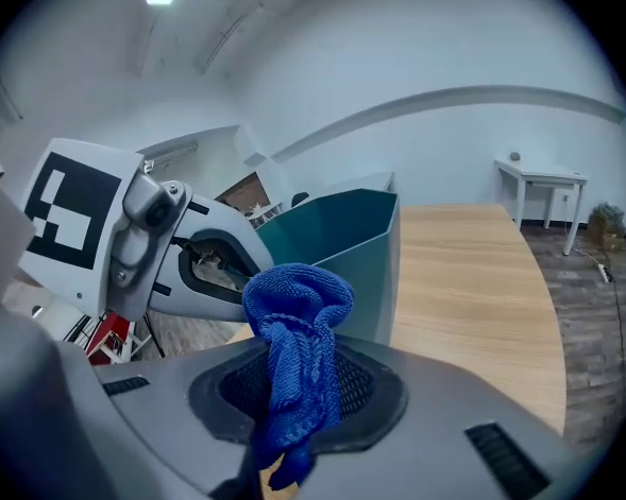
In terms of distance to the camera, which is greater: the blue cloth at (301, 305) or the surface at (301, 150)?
the surface at (301, 150)
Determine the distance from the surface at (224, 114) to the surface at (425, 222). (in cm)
279.7 centimetres
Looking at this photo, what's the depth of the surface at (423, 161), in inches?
59.8 inches
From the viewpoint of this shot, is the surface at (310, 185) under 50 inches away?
no
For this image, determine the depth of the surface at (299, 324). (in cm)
8.8 centimetres
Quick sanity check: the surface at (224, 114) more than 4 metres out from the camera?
no
